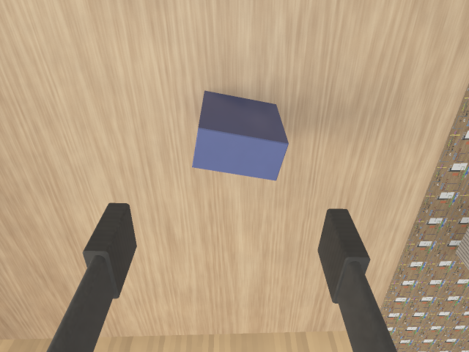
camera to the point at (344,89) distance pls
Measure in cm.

Approximately 32.1 cm.

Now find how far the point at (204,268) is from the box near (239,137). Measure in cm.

Approximately 26.9 cm.

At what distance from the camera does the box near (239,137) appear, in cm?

Approximately 25.6 cm.

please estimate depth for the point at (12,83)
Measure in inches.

Approximately 12.3 in.

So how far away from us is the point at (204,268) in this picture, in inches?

Approximately 18.3 in.

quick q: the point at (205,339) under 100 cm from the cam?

Yes.

